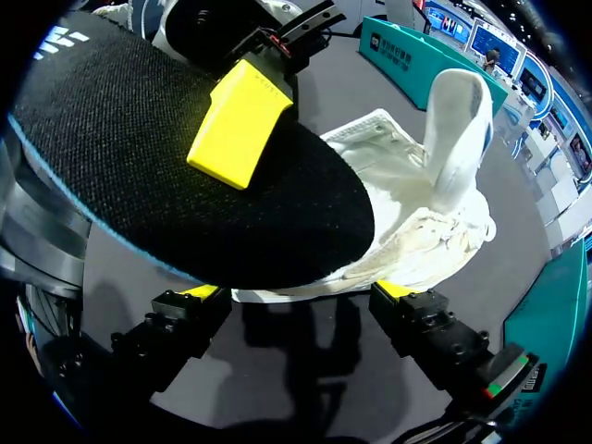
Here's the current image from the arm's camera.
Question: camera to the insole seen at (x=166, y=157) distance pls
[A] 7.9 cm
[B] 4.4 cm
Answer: [B] 4.4 cm

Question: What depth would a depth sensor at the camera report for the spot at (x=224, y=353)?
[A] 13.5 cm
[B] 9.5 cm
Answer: [A] 13.5 cm

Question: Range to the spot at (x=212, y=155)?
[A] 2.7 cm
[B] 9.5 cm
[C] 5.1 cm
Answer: [C] 5.1 cm

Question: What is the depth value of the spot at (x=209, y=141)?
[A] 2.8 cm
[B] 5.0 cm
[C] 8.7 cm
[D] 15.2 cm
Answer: [B] 5.0 cm

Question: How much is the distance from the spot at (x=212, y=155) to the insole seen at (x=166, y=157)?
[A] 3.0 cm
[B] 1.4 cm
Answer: [B] 1.4 cm

